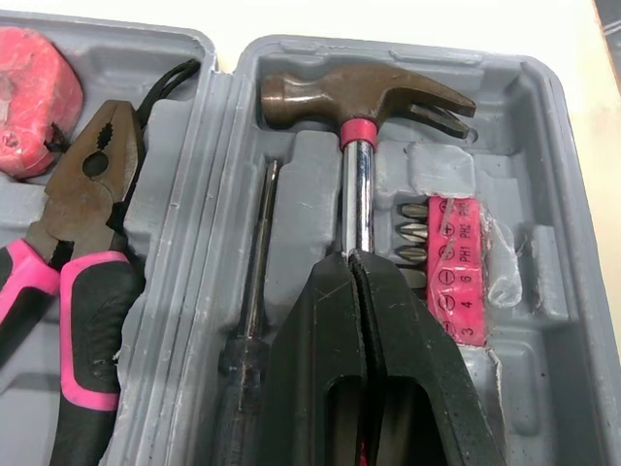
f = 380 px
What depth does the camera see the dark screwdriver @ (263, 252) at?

4.6 in

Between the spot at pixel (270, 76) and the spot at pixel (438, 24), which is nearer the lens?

the spot at pixel (270, 76)

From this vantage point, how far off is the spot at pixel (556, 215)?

4.9 in

